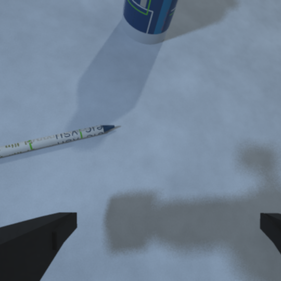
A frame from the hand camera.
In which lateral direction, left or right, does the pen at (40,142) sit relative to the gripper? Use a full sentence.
For alignment with the pen at (40,142), the direction of travel is left.
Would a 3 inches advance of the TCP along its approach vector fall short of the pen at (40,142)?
No
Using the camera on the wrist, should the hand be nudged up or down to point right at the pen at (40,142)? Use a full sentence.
To aim directly at the pen at (40,142), the end effector must shift, in its own camera frame, up.
